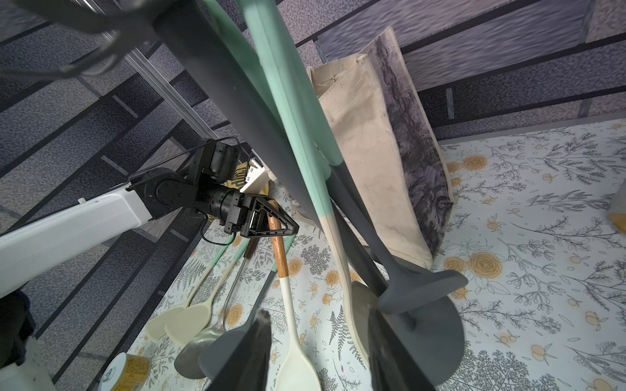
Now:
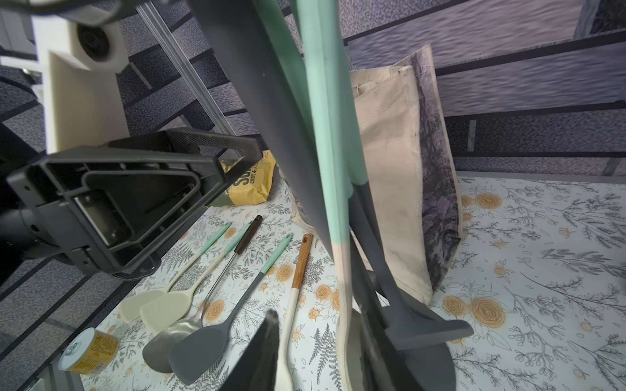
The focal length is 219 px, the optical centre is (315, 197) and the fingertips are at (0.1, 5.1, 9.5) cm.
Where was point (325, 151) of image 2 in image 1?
[296, 142]
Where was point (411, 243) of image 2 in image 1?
[404, 215]
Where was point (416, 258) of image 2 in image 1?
[411, 228]
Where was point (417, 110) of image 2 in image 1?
[380, 92]
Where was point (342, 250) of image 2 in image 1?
[328, 222]
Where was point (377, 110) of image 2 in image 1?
[345, 99]
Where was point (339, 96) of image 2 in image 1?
[296, 95]
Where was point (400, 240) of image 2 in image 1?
[394, 215]
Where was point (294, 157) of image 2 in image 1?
[277, 156]
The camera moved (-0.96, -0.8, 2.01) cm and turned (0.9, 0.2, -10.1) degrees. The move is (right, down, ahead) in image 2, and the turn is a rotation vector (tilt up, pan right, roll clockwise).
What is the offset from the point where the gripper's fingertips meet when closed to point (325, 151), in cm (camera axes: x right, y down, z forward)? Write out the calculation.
Match in image 1: (296, 142)
Lens distortion: small
With the camera's turn undone = (296, 142) rotated by (-0.9, -0.2, 10.1) degrees = (305, 143)
Parallax in x = 305 - 325 = -20 px
Pixels from centre = 305 - 315 = -10 px
Depth = (focal length * move right - pixels from centre * move ahead) / parallax = (219 * (-0.96) - (-10) * 2.01) / (-20) = (-210.24 - (-20.1)) / (-20) = -190.14 / (-20) = 9.5 cm
Right of the camera = (x - centre x) * depth / focal length = (325 - 315) * 9.5 / 219 = 0.4 cm
Down from the camera = (y - centre y) * depth / focal length = (151 - 197) * 9.5 / 219 = -2.0 cm
Offset = (right, down, depth) - fingertips = (0.4, -2.0, 9.5) - (0.1, 5.1, 9.5) = (0.3, -7.1, 0.0) cm
Between the fingers? no
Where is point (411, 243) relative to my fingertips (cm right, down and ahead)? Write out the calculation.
Match in image 1: (404, 215)
Lens distortion: small, but non-square pixels can throw off triangulation
Depth ≈ 31.2 cm
Right of the camera ≈ 13.6 cm
Down from the camera ≈ 6.1 cm
Offset = (right, down, depth) - fingertips = (13.6, 6.1, 31.2) - (0.1, 5.1, 9.5) = (13.5, 1.0, 21.7) cm
Between the fingers? no
